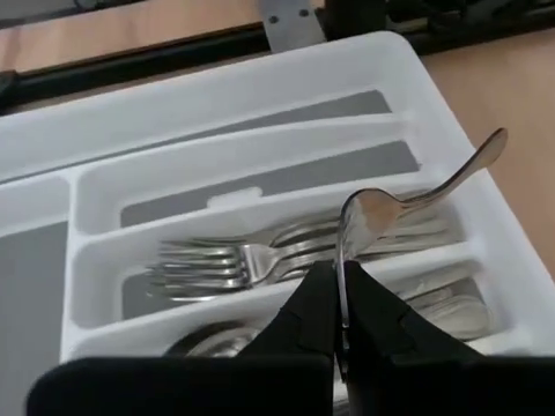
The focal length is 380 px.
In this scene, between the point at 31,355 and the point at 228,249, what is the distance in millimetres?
144

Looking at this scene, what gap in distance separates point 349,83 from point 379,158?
0.258ft

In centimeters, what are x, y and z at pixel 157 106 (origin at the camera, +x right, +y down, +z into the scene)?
(-9.3, -8.0, 30.2)

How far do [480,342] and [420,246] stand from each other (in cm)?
6.6

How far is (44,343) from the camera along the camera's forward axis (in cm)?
25.4

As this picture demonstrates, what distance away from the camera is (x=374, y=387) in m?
0.072

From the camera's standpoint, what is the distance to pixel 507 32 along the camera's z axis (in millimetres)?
344

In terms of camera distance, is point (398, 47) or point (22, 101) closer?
point (398, 47)

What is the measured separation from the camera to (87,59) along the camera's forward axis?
0.370 m

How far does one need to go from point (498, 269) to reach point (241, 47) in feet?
0.973

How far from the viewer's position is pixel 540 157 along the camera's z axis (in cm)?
27.7

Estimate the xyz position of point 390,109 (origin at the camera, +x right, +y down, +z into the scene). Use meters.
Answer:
(0.096, -0.083, 0.310)

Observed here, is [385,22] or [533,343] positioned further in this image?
[385,22]

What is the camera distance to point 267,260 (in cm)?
24.1

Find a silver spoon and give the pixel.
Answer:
[369,220]

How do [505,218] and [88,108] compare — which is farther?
[88,108]

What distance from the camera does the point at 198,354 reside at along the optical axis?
0.197 metres

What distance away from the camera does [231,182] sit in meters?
0.295
